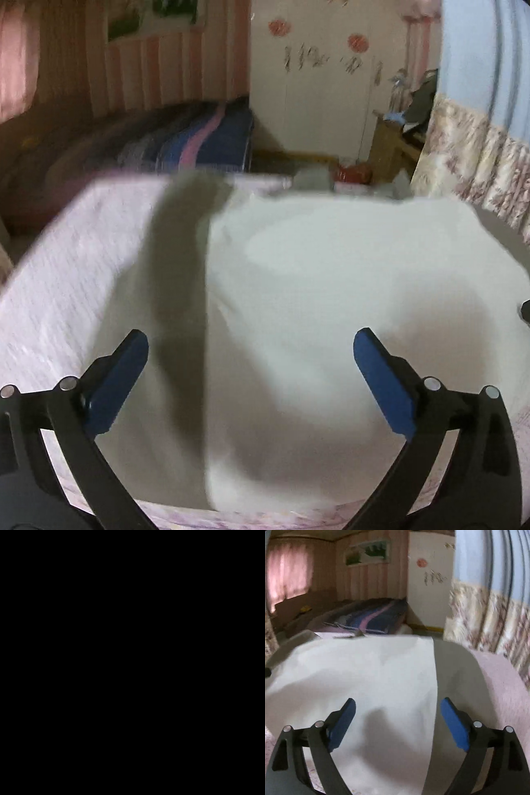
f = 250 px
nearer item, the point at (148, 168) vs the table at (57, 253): table at (57, 253)
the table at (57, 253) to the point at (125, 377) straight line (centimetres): 31.5
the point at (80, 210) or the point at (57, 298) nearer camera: point at (57, 298)
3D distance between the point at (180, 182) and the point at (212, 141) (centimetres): 112.5
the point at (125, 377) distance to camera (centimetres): 8.1
